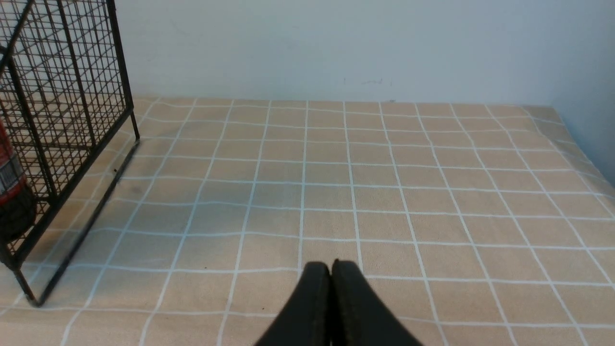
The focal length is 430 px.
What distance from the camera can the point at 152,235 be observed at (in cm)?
35.0

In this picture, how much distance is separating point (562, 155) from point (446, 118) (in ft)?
0.435

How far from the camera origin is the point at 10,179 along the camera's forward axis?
0.305 m

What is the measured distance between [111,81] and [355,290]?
47.4 centimetres

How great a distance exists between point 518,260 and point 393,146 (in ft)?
0.604

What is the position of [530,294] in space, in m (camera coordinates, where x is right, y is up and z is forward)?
(0.152, -0.081, 0.312)

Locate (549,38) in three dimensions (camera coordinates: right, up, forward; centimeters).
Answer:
(27.8, 17.0, 52.3)

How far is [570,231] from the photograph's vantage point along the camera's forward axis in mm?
370

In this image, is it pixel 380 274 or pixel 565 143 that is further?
pixel 565 143

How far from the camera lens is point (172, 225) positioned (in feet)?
1.184

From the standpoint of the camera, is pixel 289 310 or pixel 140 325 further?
pixel 140 325

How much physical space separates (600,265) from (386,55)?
0.325m

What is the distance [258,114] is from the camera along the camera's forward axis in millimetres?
532

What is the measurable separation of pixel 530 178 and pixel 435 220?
0.128 metres

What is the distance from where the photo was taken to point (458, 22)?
1.684 ft

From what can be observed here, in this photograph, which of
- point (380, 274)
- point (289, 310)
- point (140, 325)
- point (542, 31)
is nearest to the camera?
point (289, 310)

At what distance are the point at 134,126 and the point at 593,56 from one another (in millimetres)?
547

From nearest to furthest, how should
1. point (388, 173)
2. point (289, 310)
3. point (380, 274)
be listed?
point (289, 310)
point (380, 274)
point (388, 173)

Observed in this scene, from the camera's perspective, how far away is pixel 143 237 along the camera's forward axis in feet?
1.145

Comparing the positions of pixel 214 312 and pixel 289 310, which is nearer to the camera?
pixel 289 310

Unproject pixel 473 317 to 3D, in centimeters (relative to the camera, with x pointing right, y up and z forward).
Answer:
(10.6, -9.2, 29.5)

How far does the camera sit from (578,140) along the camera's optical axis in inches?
23.74

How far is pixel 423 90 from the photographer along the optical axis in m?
0.563
